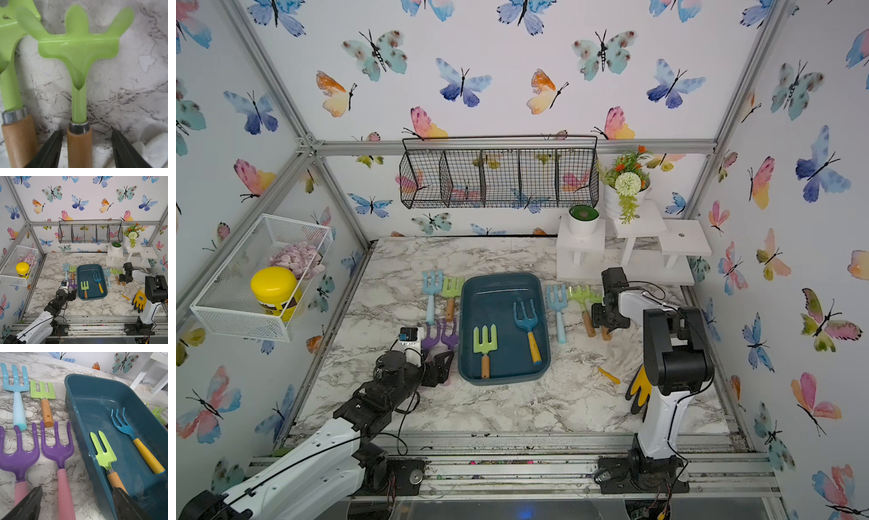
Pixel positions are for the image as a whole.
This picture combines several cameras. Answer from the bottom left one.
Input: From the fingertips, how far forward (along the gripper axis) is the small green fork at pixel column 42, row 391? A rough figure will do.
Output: Approximately 25 cm.
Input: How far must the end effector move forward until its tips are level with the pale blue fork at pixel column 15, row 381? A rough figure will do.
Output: Estimated 25 cm.
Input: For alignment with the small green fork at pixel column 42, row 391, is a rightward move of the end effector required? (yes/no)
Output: No.
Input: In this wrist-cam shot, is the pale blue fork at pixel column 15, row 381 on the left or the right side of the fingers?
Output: For the pale blue fork at pixel column 15, row 381, it's left.
